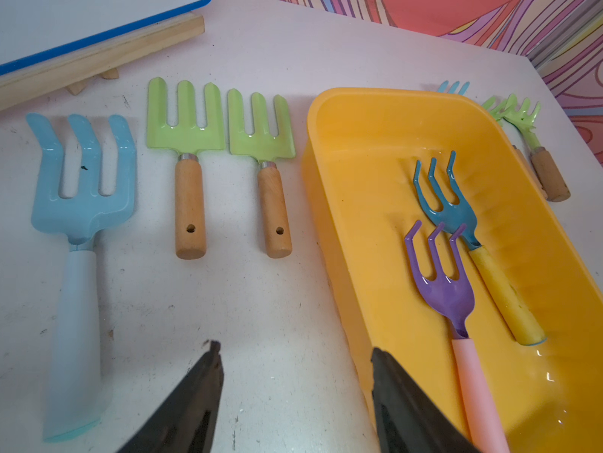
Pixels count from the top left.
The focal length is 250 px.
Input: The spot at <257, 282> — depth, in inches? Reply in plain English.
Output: The camera is 8.5 inches from the spot at <257, 282>.
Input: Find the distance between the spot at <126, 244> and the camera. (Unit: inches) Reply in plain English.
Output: It's about 7.6 inches away.
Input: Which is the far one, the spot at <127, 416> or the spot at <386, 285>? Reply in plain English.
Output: My answer is the spot at <386, 285>.
